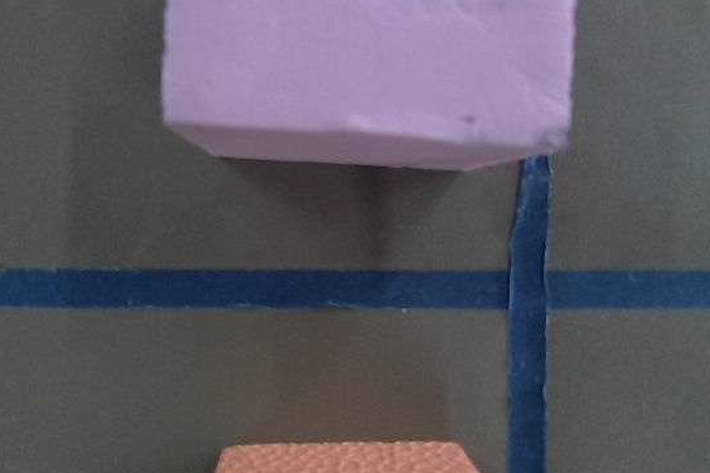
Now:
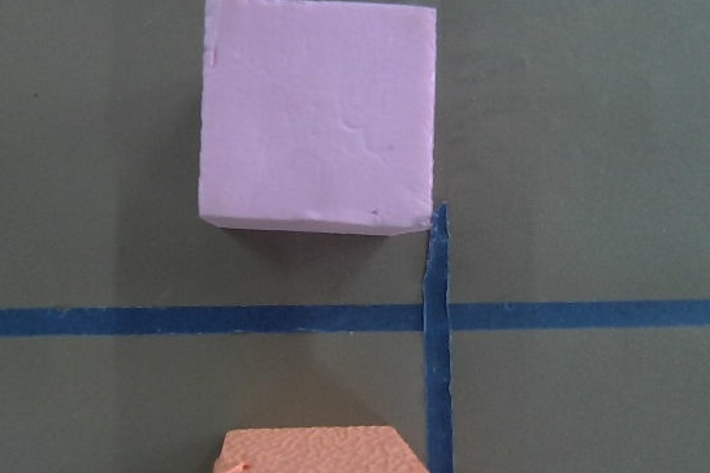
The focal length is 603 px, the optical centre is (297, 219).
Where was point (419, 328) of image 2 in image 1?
[502, 304]
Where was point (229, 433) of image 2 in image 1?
[225, 453]
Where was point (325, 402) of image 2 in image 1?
[365, 406]
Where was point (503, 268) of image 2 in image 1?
[629, 221]
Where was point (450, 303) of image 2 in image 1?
[549, 270]
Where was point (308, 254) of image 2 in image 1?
[344, 197]
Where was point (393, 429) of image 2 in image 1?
[460, 449]
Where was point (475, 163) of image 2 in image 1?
[592, 65]
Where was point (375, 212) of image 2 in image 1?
[470, 119]
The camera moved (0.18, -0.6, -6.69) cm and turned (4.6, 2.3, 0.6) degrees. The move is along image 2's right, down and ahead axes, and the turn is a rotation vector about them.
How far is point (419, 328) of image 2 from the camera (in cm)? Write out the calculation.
Match in image 1: (502, 304)
Lens distortion: small
Without the rotation = (502, 304) rotated by (-4.6, -2.3, -0.6) degrees = (479, 351)
Shift in x = 479 − 419 = 60 px
Pixels from centre = 479 − 297 = 182 px
Depth = (focal length × move right − pixels from centre × move ahead) ÷ shift = (603 × 0.18 − 182 × (-6.69)) ÷ 60 = (108.54 − (-1217.58)) ÷ 60 = 1326.12 ÷ 60 = 22.1 cm
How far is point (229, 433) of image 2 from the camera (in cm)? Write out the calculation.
Match in image 1: (225, 453)
Lens distortion: small
Without the rotation = (225, 453) rotated by (-4.6, -2.3, -0.6) degrees = (200, 513)
Shift in y = 513 − 433 = 80 px
Pixels from centre = 513 − 219 = 294 px
Depth = (focal length × move down − pixels from centre × move ahead) ÷ shift = (603 × (-0.6) − 294 × (-6.69)) ÷ 80 = (-361.8 − (-1966.86)) ÷ 80 = 1605.06 ÷ 80 = 20.1 cm
